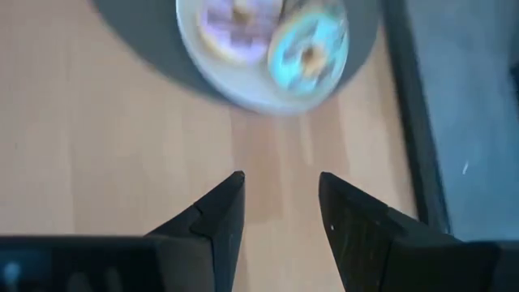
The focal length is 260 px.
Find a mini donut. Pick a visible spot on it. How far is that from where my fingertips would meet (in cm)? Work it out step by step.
Where the fingertips would meet: at (287, 190), depth ≈ 10.9 cm
Mini donut: at (237, 23), depth ≈ 25.4 cm
Forward = object depth − fingertip depth = 25.4 − 10.9 = 14.5 cm
Right of the fingertips ≈ -3.4 cm
Down from the fingertips ≈ -13.6 cm
Total distance = √(forward² + right² + down²) = √(14.5² + (-3.4)² + (-13.6)²) = 20.2 cm
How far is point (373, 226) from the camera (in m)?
0.068
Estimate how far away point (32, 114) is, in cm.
21.1
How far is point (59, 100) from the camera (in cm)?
21.9
